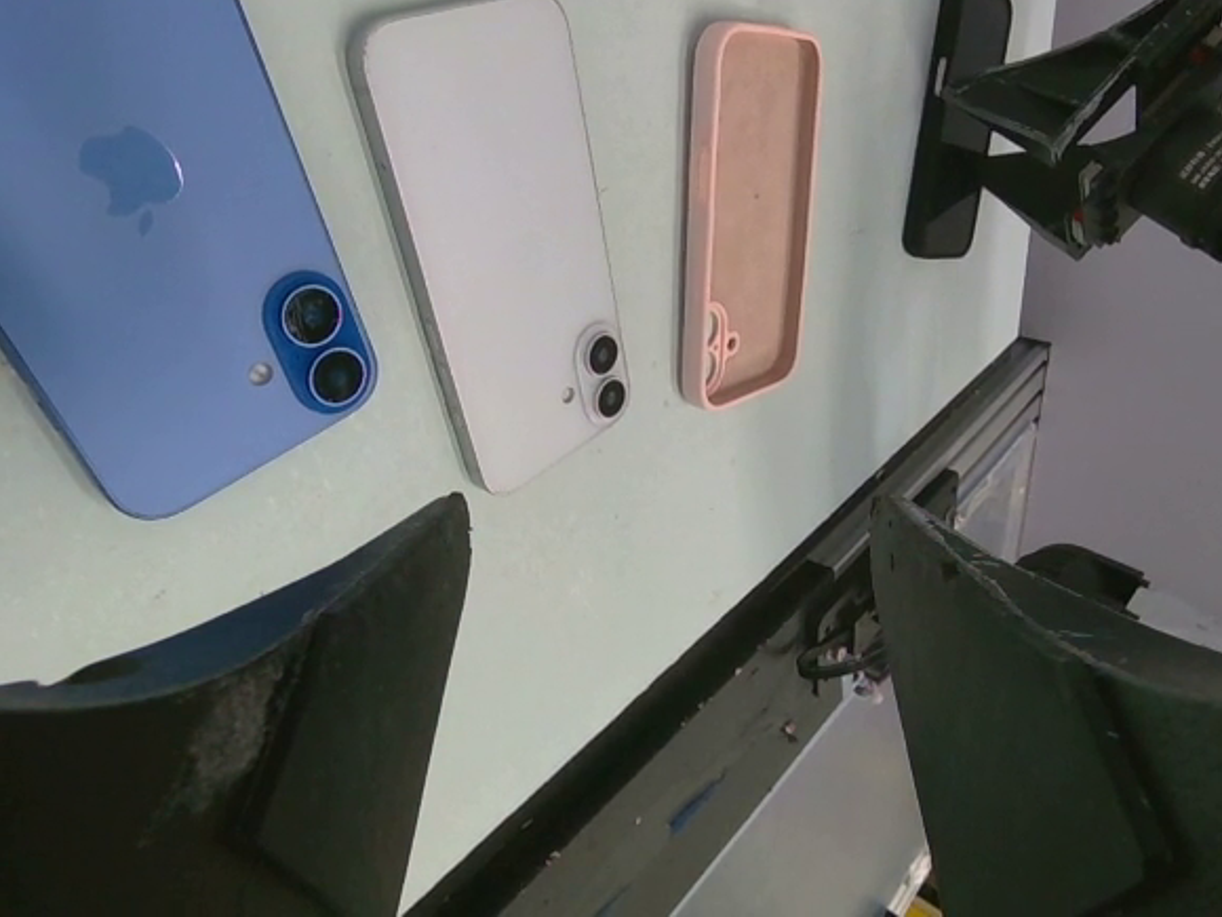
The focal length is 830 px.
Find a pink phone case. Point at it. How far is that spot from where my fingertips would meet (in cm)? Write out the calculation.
Where the fingertips would meet: at (667, 515), depth ≈ 14.9 cm
Pink phone case: at (757, 72), depth ≈ 32.2 cm
Ahead = object depth - fingertip depth = 32.2 - 14.9 = 17.3 cm
Right of the fingertips ≈ 3.3 cm
Down from the fingertips ≈ -15.3 cm
Total distance = √(ahead² + right² + down²) = √(17.3² + 3.3² + (-15.3)²) = 23.3 cm
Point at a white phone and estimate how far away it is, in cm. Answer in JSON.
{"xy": [466, 89], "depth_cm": 22.5}
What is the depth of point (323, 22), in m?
0.196
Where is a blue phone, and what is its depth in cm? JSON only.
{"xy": [180, 325], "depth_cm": 18.4}
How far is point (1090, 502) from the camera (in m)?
0.803
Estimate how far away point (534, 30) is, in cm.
23.7
